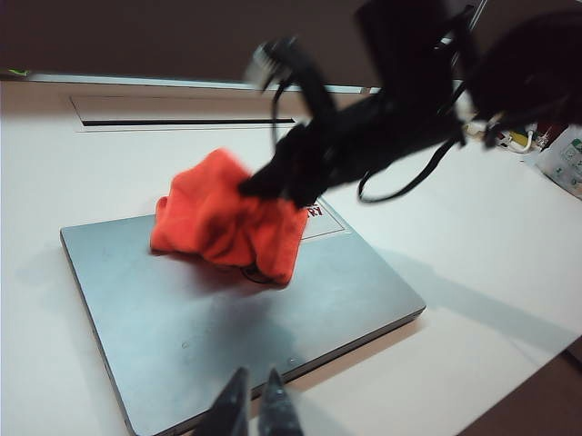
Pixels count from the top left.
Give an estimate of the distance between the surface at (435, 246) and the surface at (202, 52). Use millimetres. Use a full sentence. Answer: A straight line from the surface at (435, 246) to the surface at (202, 52) would be 530 mm long.
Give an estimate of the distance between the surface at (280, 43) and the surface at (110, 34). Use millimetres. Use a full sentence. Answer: A straight line from the surface at (280, 43) to the surface at (110, 34) would be 438 mm long.
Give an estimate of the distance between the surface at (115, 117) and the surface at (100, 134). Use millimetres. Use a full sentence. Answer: A straight line from the surface at (115, 117) to the surface at (100, 134) would be 59 mm long.
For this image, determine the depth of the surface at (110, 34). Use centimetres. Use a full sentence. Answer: In this image, the depth of the surface at (110, 34) is roughly 65.1 cm.
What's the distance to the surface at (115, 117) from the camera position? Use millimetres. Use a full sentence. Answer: Seen from the camera, the surface at (115, 117) lies at a depth of 636 mm.
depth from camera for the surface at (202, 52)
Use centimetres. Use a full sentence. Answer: The range from the camera to the surface at (202, 52) is 75.3 cm.
